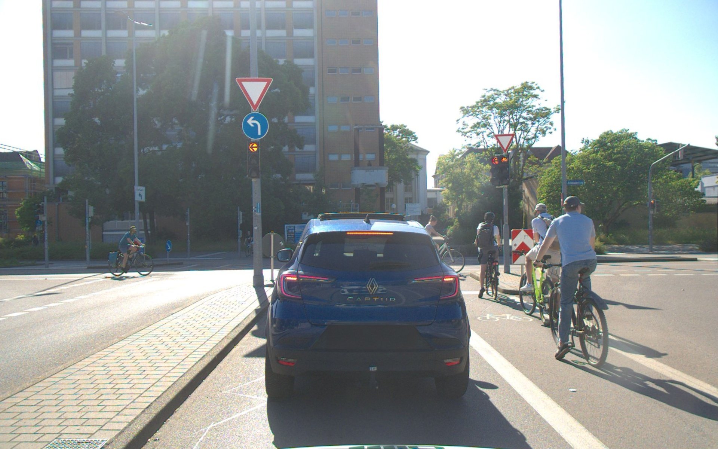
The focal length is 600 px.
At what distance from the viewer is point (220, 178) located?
56.6 metres

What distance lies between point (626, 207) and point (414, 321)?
4657 centimetres

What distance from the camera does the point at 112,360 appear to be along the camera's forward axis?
246 inches

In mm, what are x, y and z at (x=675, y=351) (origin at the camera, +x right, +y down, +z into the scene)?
(3793, 1516, 7360)

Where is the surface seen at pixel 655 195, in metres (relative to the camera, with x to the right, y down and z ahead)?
(20.04, -1.67, 41.65)

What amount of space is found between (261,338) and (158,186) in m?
43.0

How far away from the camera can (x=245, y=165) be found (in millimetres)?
64421

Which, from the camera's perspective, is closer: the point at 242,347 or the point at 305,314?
the point at 305,314

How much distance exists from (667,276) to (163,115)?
42043 mm

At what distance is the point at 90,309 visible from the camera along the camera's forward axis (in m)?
11.6

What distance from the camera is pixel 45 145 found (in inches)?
3051

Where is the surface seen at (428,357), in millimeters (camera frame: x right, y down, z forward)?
(508, 1034, 4807)

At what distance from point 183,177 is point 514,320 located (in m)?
44.3

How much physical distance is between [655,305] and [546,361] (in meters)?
5.70

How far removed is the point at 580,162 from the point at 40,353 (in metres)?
42.5

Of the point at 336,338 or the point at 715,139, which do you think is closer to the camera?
the point at 336,338

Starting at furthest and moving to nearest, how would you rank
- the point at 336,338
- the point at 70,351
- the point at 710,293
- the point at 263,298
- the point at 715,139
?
the point at 715,139, the point at 710,293, the point at 263,298, the point at 70,351, the point at 336,338

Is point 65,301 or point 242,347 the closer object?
point 242,347

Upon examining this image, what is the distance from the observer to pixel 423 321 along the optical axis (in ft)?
15.8

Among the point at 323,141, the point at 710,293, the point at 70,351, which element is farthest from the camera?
the point at 323,141

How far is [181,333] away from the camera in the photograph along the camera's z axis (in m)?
7.78

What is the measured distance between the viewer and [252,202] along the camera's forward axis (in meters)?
53.1

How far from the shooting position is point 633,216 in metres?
56.1
